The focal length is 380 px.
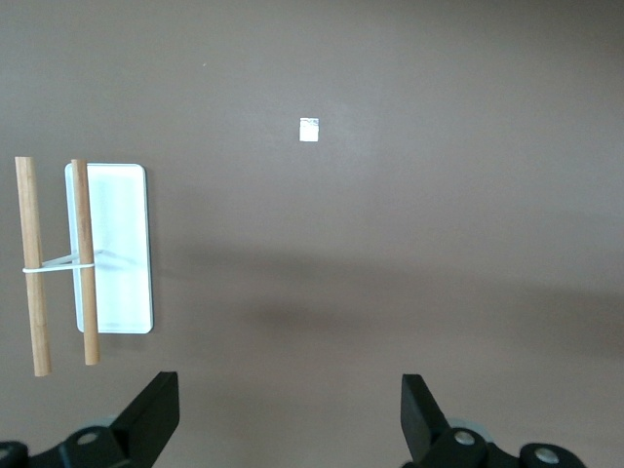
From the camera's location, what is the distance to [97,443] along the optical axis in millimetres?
101

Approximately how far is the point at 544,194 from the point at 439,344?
0.257m

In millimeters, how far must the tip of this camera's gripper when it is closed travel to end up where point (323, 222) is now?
370

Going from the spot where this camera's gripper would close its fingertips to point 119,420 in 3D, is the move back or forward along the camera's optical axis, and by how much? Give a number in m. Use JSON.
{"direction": "back", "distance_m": 0.048}

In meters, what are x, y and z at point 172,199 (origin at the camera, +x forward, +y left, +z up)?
(0.519, 0.197, 0.053)

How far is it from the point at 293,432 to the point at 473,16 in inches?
24.97

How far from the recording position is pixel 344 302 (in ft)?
1.773

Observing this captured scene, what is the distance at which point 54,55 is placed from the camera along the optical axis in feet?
1.610

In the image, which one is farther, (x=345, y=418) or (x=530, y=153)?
(x=345, y=418)

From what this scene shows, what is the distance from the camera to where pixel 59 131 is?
0.505m

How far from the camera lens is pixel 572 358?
0.553m

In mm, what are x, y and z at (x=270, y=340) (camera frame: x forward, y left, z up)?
(549, 65, -149)

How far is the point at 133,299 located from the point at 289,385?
0.257 m

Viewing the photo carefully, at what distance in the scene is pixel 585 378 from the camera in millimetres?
558

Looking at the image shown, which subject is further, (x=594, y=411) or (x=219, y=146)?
(x=594, y=411)

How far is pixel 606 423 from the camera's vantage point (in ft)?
1.865

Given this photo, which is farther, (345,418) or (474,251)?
(345,418)

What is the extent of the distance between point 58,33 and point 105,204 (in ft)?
0.740

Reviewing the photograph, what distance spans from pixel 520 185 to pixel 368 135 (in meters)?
0.222

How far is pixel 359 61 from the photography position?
49.2 centimetres

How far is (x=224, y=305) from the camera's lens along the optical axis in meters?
0.541

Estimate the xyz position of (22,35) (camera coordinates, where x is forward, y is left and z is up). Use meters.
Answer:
(0.487, 0.378, 0.262)

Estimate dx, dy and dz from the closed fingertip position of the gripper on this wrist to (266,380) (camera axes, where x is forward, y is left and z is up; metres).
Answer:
(0.394, 0.061, -0.149)

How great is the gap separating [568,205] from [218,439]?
613 mm

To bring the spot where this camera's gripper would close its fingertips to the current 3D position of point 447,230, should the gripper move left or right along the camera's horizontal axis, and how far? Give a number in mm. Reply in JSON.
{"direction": "right", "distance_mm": 194}
